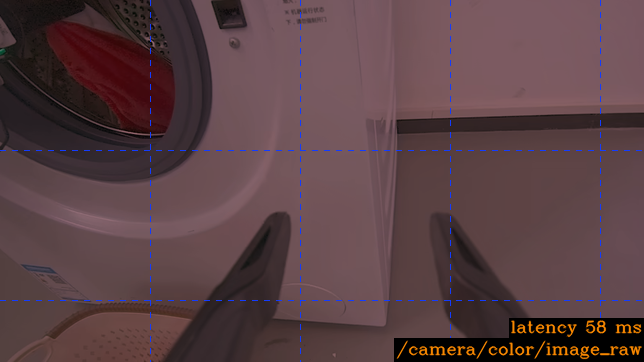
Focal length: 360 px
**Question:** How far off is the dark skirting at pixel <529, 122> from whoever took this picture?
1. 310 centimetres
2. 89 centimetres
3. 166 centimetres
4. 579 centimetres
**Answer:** 2

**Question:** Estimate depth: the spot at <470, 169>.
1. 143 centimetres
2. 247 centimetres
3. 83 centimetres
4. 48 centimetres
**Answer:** 3

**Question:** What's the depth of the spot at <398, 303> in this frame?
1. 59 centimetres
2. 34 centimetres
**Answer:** 1

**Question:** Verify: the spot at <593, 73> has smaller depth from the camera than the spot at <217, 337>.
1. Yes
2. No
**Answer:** 2

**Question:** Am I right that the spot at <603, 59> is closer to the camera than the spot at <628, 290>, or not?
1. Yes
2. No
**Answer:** 2

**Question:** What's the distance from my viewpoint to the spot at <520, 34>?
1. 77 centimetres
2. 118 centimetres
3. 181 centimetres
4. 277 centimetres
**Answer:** 1

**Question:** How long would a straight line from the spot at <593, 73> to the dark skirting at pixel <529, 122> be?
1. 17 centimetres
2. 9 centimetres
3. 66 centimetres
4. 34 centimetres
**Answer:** 1

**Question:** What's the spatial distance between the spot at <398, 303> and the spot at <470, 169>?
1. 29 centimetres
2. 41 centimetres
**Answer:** 2

